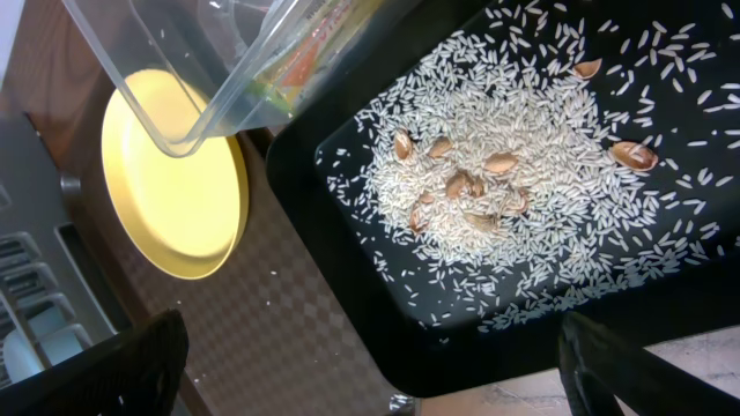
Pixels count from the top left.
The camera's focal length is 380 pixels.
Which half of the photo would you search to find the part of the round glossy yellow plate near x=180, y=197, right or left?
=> left
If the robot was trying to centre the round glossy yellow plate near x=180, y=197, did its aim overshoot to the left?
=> no
